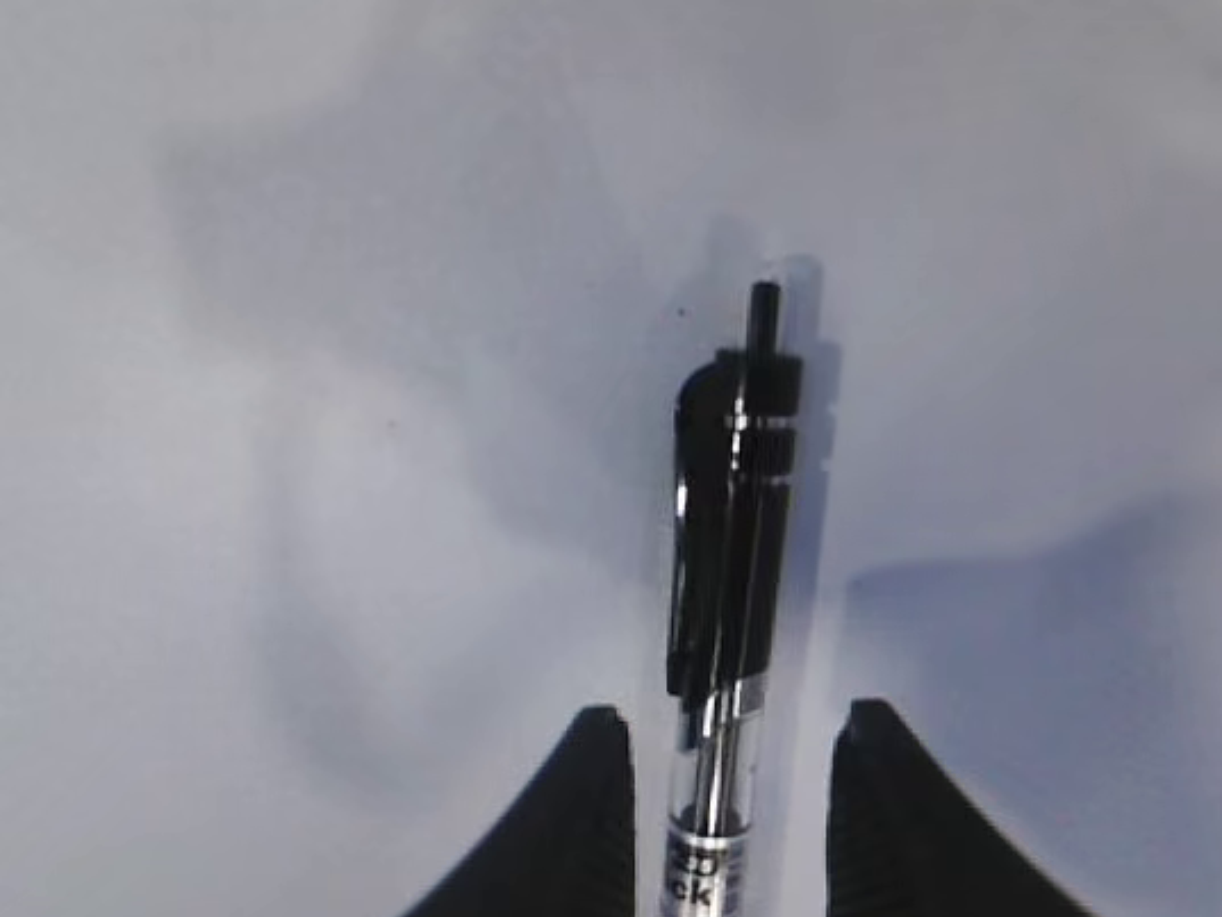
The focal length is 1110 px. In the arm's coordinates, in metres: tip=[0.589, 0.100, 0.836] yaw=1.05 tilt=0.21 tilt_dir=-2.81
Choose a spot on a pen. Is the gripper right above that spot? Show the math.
Pen: at (729, 681)
Spot straight below the gripper: (747, 644)
Offset right in the picture ≈ -0.002 m
Offset up in the picture ≈ -0.005 m
Picture right, in the arm's axes = (cos(yaw), sin(yaw)) = (cos(1.05), sin(1.05)) = (0.498, 0.867)
Picture up, in the arm's axes = (-sin(yaw), cos(yaw)) = (-0.867, 0.498)
Move = offset right × picture right + offset up × picture up = -0.002 × (0.498, 0.867) + (-0.005) × (-0.867, 0.498) = (0.003, -0.004) m
Goal = tip + move = (0.589, 0.100) + (0.003, -0.004) = (0.592, 0.096) m
Distance to move = √(0.003² + (-0.004)²) = 0.005 m
Lined up (within 0.02 m)? 0.005 < 0.02, so yes
